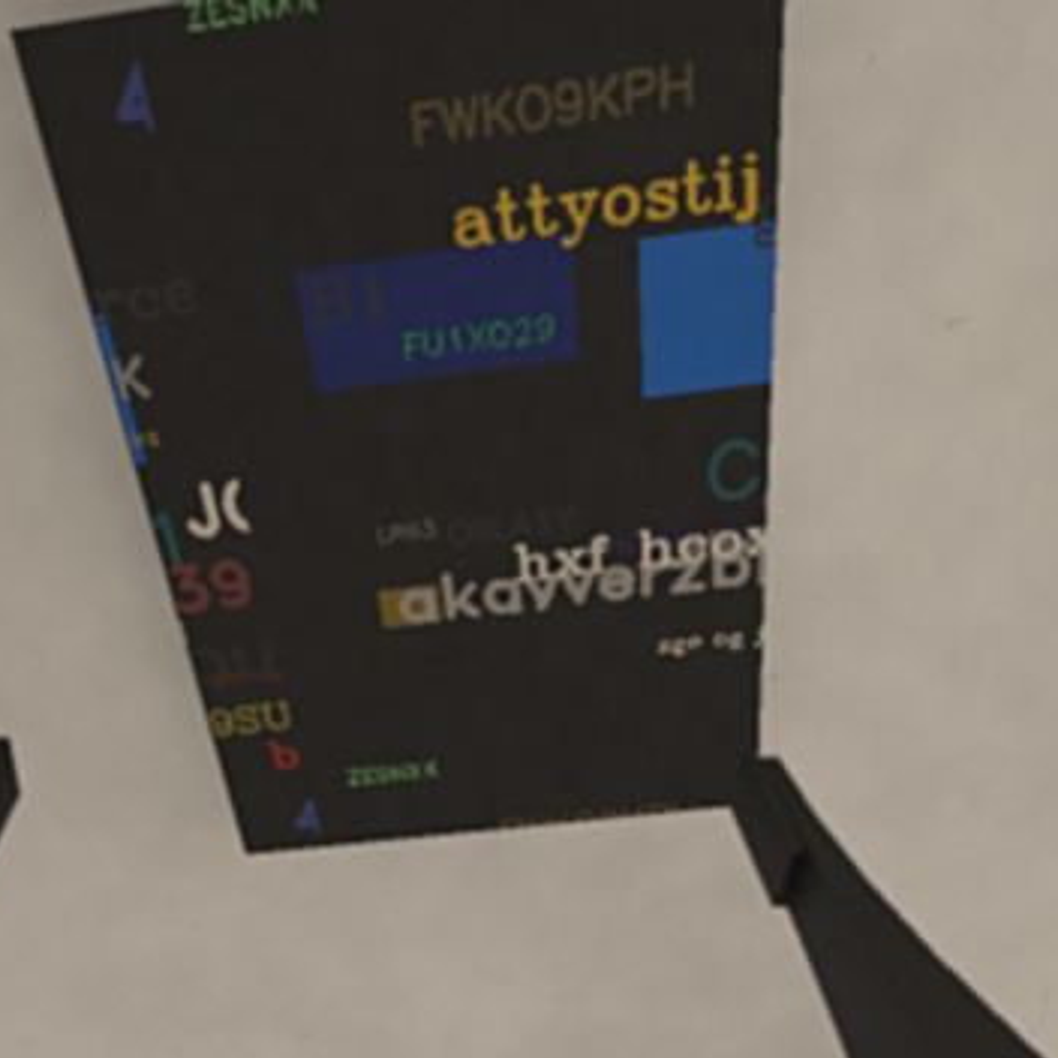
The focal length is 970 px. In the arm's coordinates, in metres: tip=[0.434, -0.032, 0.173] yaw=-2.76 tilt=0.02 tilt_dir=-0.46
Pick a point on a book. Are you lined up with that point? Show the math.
Book: at (440, 389)
Where the gripper would land: (391, 458)
Error right in the picture ~ 0.010 m
Error up in the picture ~ 0.017 m
Picture right, in the arm's axes = (cos(yaw), sin(yaw)) = (cos(-2.76), sin(-2.76)) = (-0.928, -0.372)
Picture up, in the arm's axes = (-sin(yaw), cos(yaw)) = (0.372, -0.928)
Move = error right * picture right + error up * picture up = 0.010 * (-0.928, -0.372) + 0.017 * (0.372, -0.928) = (-0.003, -0.019) m
New position = tip + move = (0.434, -0.032) + (-0.003, -0.019) = (0.431, -0.051) m
Distance to move = sqrt((-0.003)**2 + (-0.019)**2) = 0.019 m
Lined up (within 0.02 m)? 0.019 < 0.02, so yes
